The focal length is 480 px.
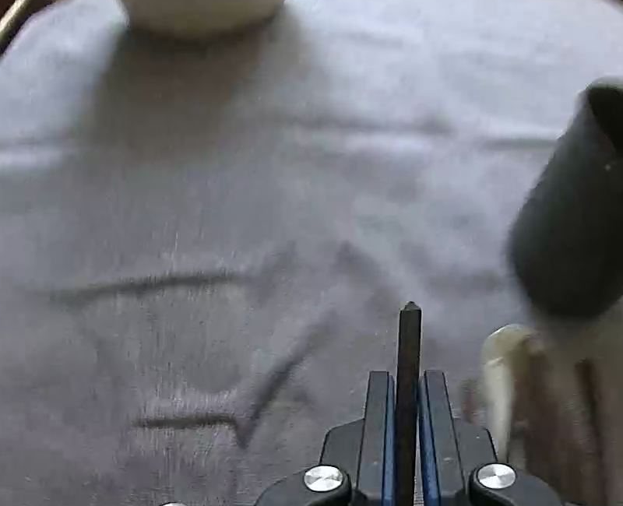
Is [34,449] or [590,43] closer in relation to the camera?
[34,449]

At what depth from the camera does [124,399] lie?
0.20 m

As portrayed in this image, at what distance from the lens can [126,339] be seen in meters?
0.21

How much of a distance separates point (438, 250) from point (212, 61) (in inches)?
8.67

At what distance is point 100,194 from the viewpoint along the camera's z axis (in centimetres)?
26.2

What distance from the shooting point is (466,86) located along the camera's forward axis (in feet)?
1.08

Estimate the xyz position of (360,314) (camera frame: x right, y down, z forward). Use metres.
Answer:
(0.023, 0.029, 0.226)

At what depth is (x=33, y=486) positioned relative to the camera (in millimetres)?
173

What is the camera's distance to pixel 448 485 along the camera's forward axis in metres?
0.07

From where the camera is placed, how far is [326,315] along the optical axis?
22.5cm

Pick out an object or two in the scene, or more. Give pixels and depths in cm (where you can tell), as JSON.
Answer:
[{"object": "dark chopstick", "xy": [409, 351]}, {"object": "round table", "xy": [164, 195], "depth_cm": 26.2}]

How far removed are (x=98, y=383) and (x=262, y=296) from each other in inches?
3.57

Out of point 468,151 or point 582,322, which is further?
point 468,151

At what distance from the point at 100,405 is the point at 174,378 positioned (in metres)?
0.04

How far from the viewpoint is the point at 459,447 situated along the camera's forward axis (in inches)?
3.37

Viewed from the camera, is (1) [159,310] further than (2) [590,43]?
No

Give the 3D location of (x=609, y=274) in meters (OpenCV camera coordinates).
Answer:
(0.133, 0.009, 0.185)

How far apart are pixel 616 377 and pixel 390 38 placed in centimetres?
30.4
